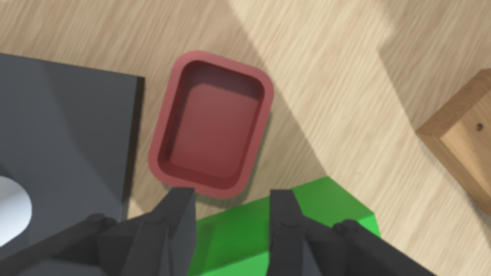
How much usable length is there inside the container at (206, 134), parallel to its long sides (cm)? about 6 cm
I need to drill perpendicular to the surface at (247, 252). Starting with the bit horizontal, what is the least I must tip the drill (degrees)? about 1 degree
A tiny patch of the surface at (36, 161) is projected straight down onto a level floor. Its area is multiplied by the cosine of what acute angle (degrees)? about 0 degrees
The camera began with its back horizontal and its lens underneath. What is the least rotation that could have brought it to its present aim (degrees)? about 7 degrees
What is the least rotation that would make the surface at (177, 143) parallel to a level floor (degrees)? about 0 degrees
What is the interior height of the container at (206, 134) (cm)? about 3 cm
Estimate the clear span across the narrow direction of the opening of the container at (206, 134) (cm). about 4 cm
